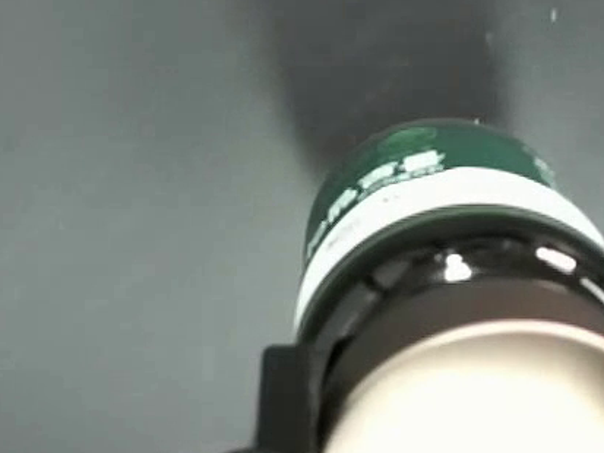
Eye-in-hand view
Distance, pixel 268,263 to pixel 307,116 in metres?
~0.046 metres

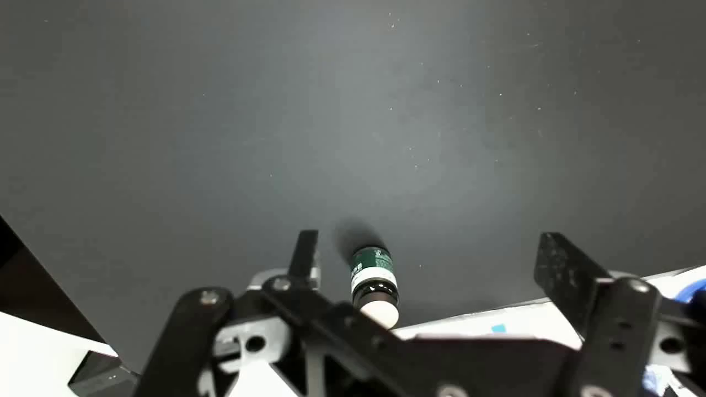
Distance, pixel 533,205 to pixel 494,306 in metres?
~0.202 metres

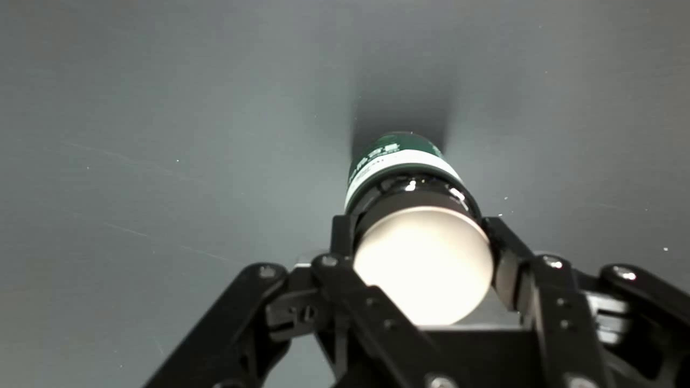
Distance, pixel 73,55 to pixel 423,253 in metres?
~0.272 metres

